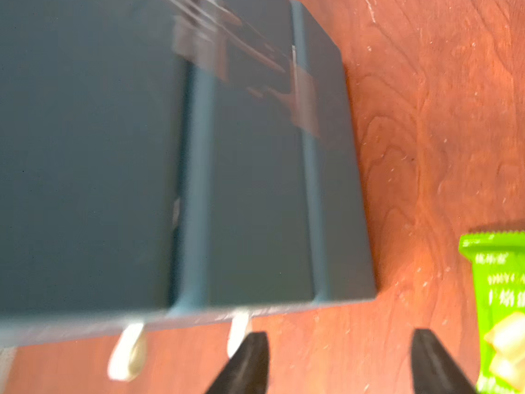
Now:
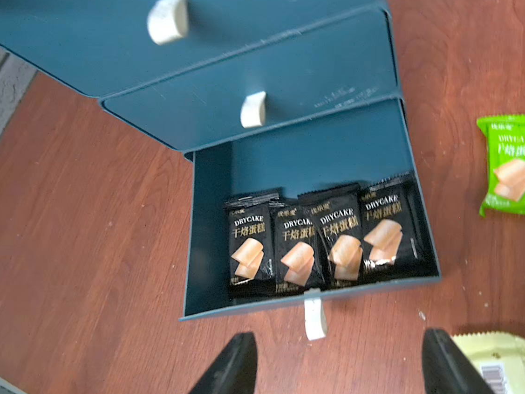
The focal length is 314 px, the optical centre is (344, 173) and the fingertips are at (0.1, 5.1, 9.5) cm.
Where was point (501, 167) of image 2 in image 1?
[496, 328]
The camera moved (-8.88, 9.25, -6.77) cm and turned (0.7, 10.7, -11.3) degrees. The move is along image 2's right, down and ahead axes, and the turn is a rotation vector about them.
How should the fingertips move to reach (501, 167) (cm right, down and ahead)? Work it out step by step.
Match in image 1: (496, 328)
Lens distortion: small
Corrected for the turn = (496, 328) rotated by (-0.7, -10.7, 11.3) degrees = (399, 343)
Parallax in y = 343 − 167 = 176 px
Pixels from centre = 343 − 173 = 170 px
Depth = (focal length × move down − pixels from centre × move ahead) ÷ parallax = (314 × 9.25 − 170 × (-6.77)) ÷ 176 = (2904.5 − (-1150.9)) ÷ 176 = 4055.4 ÷ 176 = 23.0 cm
Right of the camera = (x − centre x) × depth ÷ focal length = (501 − 344) × 23.0 ÷ 314 = 11.5 cm
Down from the camera = (y − centre y) × depth ÷ focal length = (167 − 173) × 23.0 ÷ 314 = -0.4 cm
Offset = (right, down, depth) − fingertips = (11.5, -0.4, 23.0) − (0.1, 5.1, 9.5) = (11.4, -5.5, 13.5) cm
If I closed now, would that point be between the fingertips? no
